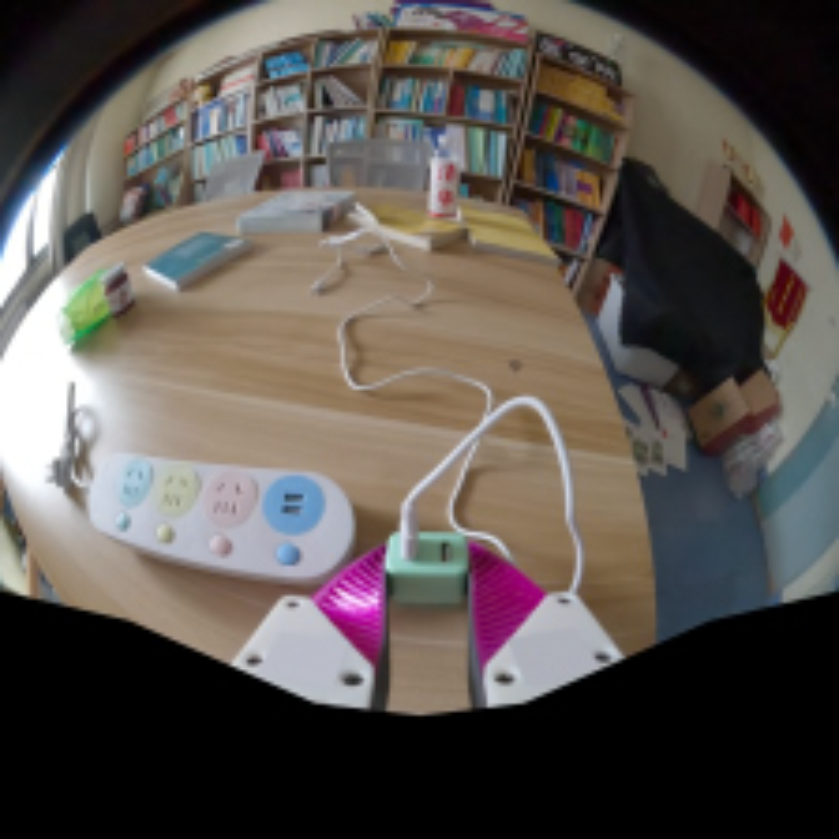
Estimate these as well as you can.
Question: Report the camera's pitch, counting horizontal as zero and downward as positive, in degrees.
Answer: 51 deg

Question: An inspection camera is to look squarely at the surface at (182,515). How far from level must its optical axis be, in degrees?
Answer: 87 deg

